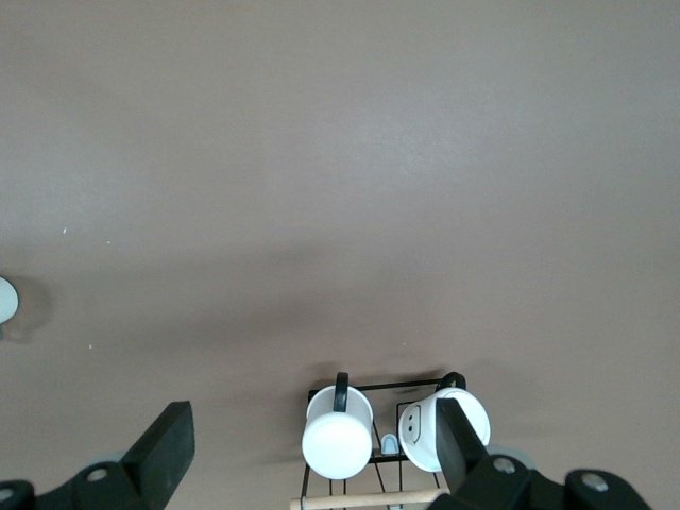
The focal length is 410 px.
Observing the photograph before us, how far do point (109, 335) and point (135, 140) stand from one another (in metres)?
0.304

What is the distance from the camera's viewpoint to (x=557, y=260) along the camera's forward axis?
61.3cm

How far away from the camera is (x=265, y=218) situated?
611 mm

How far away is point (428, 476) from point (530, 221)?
415 millimetres

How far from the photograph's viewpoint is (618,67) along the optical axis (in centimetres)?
56.8

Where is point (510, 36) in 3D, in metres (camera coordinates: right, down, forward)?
(0.232, -0.305, 0.564)

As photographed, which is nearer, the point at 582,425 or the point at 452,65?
the point at 452,65

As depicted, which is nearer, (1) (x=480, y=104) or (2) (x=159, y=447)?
(2) (x=159, y=447)

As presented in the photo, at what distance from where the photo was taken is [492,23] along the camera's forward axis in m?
0.562

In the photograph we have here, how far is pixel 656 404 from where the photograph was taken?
647 mm

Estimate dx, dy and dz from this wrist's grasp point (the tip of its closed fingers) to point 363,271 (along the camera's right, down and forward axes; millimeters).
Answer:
(43, -37, 457)

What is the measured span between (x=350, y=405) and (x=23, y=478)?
0.586m

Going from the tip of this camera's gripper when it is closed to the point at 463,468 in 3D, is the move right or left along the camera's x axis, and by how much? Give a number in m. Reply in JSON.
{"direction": "right", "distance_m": 0.045}

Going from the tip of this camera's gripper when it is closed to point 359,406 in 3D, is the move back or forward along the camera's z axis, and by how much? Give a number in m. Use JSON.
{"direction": "forward", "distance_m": 0.394}

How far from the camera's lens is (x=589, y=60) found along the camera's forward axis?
0.567m

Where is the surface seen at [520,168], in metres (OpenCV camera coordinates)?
(0.257, -0.128, 0.593)

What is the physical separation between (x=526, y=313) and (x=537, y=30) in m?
0.406

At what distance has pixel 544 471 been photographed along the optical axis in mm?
669

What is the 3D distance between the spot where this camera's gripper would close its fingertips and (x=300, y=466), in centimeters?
58.8

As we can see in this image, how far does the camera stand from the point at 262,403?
657mm

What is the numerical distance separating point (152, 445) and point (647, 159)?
709 mm

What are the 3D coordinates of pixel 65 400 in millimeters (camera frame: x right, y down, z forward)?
(-451, 233, 661)

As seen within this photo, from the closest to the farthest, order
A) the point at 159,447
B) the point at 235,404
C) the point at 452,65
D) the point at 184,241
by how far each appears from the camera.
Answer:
1. the point at 159,447
2. the point at 452,65
3. the point at 184,241
4. the point at 235,404

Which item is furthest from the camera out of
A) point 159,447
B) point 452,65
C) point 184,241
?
point 184,241

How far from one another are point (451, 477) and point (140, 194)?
1.992ft

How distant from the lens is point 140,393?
65.7cm
